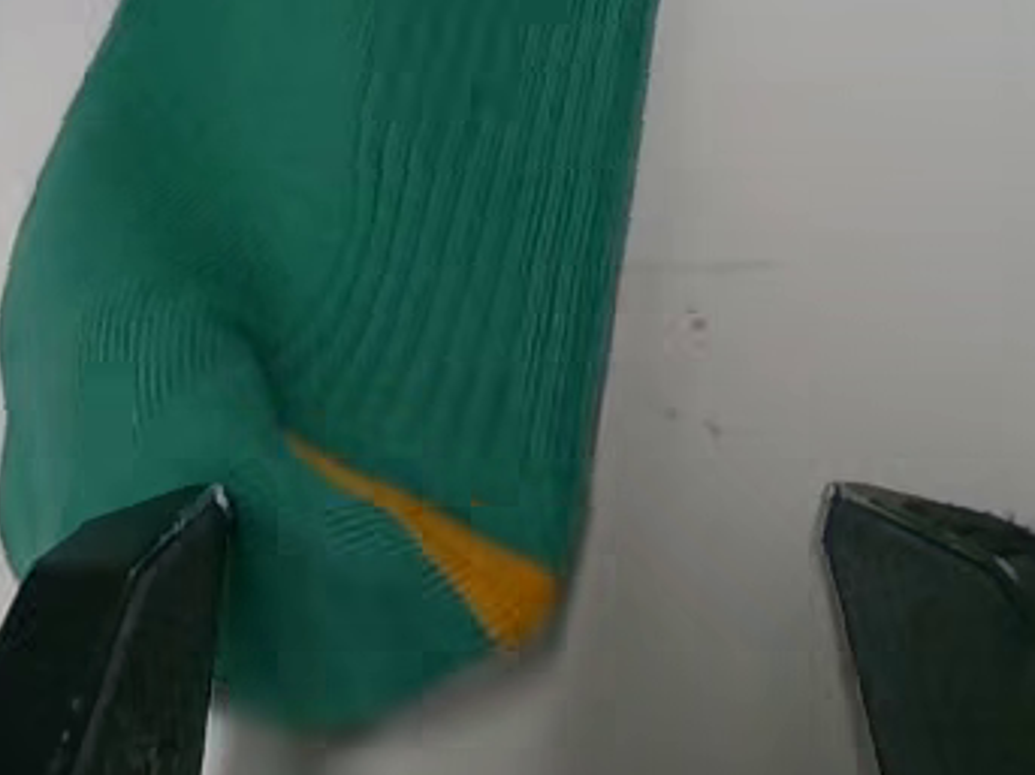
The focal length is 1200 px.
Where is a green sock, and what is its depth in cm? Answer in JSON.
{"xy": [312, 281], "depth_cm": 11.3}
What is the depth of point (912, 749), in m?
0.080
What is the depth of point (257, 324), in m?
0.111
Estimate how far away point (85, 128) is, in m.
0.133
